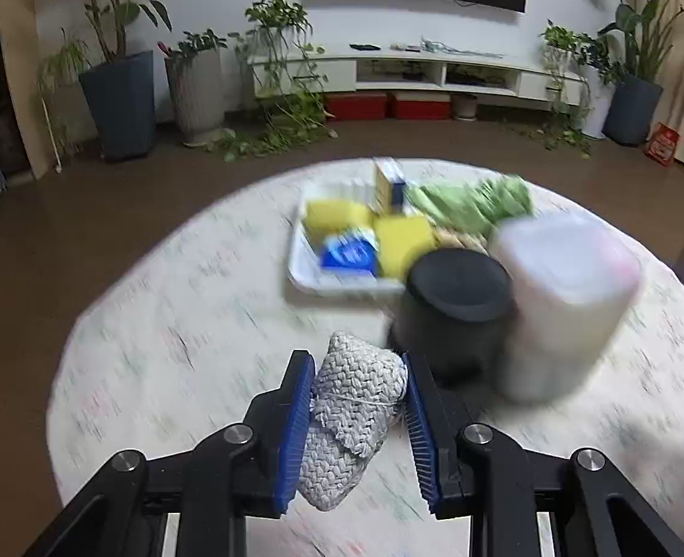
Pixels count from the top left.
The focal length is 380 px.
The green cloth near (475,200) vs the translucent white box near (564,298), which is nearer the lens?
Looks like the translucent white box.
What distance is there between the green cloth near (475,200) and the blue packet near (350,255) (mm)?
My estimate is 143 millimeters.
From the camera's point of view, is the black cylindrical container near (454,316) more than 100 millimeters away? Reply YES or NO.
YES.
Which one is farther, camera-wise: the point at (327,49) or the white knitted pouch near (350,420)?
That would be the point at (327,49).
Find the distance between the blue packet near (350,255) and the camera. Give it in mm.
About 359 millimeters from the camera.
What's the depth to the round floral table near (175,316) (mm)?
It's 336 millimeters away.
